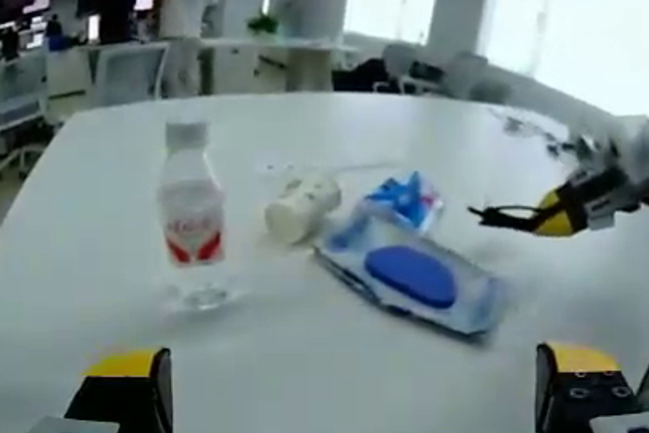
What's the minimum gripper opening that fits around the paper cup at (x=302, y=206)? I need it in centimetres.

It measures about 5.9 centimetres.

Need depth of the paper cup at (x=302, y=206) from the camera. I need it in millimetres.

387 millimetres.

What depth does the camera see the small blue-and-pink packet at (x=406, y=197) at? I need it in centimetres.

Estimated at 50.0 centimetres.

